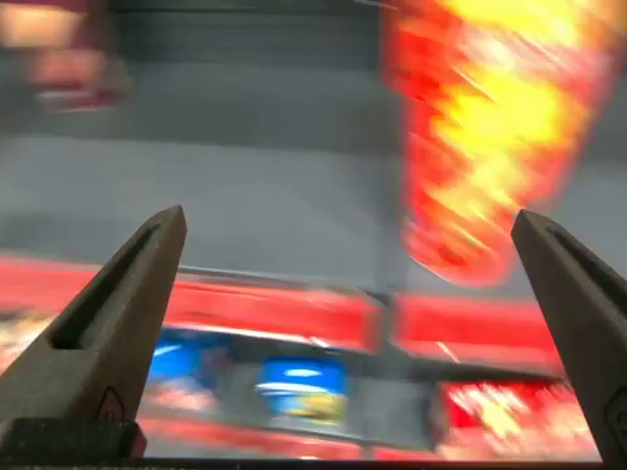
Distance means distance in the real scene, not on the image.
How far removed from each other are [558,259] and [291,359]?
0.466m

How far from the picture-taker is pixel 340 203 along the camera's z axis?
1.083 feet

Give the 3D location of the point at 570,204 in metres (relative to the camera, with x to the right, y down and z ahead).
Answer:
(0.189, -0.023, 0.309)

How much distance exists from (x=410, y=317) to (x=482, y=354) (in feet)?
0.178

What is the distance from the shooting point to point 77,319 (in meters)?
0.083

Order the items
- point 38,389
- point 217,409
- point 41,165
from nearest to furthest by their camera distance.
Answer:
point 38,389 → point 41,165 → point 217,409

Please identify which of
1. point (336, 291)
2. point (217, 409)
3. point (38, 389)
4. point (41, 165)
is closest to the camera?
point (38, 389)

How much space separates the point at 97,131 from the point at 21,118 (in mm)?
91

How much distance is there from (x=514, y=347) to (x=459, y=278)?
58 mm

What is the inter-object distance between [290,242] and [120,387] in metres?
0.230

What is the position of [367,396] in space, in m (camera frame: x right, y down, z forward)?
(0.078, 0.232, 0.613)

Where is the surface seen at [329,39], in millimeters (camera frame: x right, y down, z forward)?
(19, -222, 484)

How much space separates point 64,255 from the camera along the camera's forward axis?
0.320 meters

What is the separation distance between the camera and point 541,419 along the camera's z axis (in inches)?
19.18

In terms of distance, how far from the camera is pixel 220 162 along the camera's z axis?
1.224 ft

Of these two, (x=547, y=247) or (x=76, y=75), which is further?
(x=76, y=75)

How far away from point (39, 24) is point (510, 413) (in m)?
0.635

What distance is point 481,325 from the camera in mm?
271

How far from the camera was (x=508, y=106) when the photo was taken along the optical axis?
0.632ft

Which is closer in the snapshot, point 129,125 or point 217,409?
point 129,125

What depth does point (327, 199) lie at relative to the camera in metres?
0.334

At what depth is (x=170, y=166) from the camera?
0.375 m

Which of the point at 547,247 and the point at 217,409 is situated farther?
the point at 217,409
